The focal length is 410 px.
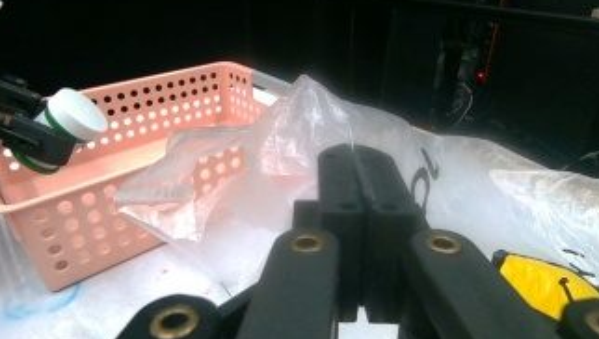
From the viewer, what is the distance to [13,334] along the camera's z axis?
27.7 centimetres

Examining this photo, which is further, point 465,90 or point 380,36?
point 465,90

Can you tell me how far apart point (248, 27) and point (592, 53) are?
1239mm

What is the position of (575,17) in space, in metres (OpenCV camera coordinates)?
(0.621, -0.341, 0.871)

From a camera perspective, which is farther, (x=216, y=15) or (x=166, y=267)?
(x=216, y=15)

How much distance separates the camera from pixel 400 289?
3.16 inches

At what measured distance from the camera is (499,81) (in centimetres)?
181.6

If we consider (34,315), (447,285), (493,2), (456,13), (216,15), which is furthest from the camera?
(493,2)

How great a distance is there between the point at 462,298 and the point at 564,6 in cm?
203.2

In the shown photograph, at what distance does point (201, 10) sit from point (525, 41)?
1328 millimetres

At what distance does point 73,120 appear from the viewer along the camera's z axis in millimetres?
287

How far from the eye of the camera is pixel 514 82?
5.714 feet

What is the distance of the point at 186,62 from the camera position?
1.221 meters

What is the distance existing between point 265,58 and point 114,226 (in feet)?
3.913

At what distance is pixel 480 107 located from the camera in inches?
75.12

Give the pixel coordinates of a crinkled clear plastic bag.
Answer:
(484, 196)

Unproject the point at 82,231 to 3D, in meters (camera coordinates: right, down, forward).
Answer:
(-0.155, 0.045, 0.297)

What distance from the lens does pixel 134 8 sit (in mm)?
1064
